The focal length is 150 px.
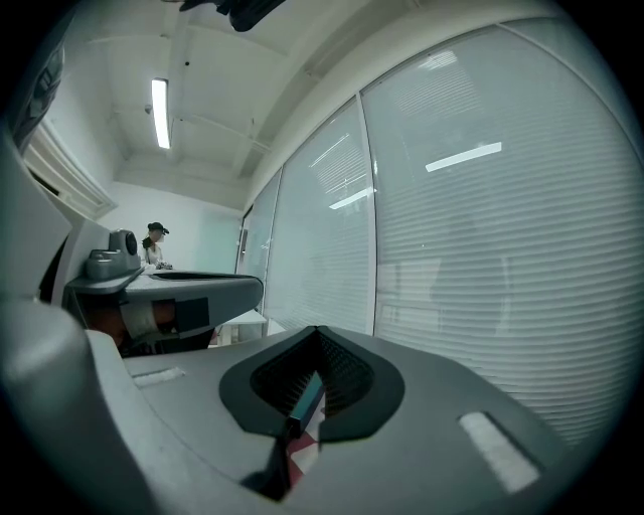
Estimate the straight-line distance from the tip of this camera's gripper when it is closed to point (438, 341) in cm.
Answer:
43.1

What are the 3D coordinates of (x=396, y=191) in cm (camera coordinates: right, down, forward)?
(27.1, -22.6, 49.1)

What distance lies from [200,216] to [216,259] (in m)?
0.938

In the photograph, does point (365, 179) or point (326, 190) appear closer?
point (365, 179)

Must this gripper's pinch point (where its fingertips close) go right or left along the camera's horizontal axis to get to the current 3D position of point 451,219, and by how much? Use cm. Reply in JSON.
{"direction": "right", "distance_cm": 37.1}

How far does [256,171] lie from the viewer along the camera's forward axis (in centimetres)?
280.6

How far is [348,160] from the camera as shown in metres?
0.708

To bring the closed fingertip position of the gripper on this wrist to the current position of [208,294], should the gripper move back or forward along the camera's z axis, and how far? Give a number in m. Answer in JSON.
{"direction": "back", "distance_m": 0.023}

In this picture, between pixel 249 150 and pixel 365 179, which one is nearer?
pixel 365 179

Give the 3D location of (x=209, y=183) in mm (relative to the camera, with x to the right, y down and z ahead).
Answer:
(-2438, -1554, 2718)

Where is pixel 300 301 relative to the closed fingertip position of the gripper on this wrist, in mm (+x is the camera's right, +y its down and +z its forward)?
(-113, 215, 741)

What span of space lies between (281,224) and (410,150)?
103.6cm

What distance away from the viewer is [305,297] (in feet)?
2.676

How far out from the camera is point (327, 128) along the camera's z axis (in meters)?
0.935

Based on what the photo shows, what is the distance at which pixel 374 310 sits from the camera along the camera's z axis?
1.617 ft

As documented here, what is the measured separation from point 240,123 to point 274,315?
2.742 meters

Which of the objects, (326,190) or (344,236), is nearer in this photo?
(344,236)

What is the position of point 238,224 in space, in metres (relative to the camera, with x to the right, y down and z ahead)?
(-1.779, -0.643, 3.030)

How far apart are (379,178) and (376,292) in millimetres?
442

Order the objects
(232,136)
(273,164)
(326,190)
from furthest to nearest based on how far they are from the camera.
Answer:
(232,136) > (273,164) > (326,190)

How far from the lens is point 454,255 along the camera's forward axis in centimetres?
33.2

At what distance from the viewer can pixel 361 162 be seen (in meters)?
0.634

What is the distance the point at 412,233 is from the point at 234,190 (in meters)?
3.715

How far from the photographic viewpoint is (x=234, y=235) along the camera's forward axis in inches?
116.25

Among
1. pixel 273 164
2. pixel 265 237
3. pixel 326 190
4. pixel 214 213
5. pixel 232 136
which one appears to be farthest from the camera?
pixel 214 213

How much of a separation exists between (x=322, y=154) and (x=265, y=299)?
124.0 centimetres

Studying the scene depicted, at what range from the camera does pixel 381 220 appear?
0.527 m
